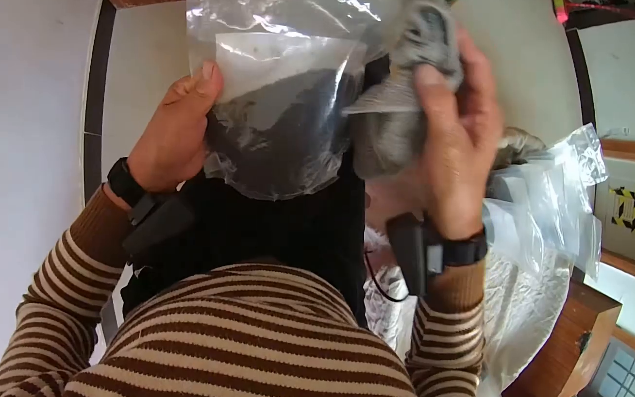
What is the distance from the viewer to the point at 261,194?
1.002 feet

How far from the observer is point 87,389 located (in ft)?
0.370

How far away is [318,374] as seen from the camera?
183 mm

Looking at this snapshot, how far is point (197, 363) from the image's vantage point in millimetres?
154

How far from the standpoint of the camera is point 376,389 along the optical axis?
0.188 m

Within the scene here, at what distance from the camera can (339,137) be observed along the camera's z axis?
29.6cm

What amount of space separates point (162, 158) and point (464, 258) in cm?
26.9

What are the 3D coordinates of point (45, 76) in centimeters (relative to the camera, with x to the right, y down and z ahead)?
(-72.3, -38.5, 51.8)

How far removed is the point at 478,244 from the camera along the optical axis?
0.762 ft

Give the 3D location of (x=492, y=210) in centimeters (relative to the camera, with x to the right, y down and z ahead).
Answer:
(36.0, 1.2, 53.5)

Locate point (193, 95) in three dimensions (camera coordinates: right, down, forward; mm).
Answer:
(-99, -89, 222)

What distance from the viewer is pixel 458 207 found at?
0.720 feet

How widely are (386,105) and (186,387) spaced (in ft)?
0.761

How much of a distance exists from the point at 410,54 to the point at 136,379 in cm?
27.9

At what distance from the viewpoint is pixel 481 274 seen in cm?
24.7
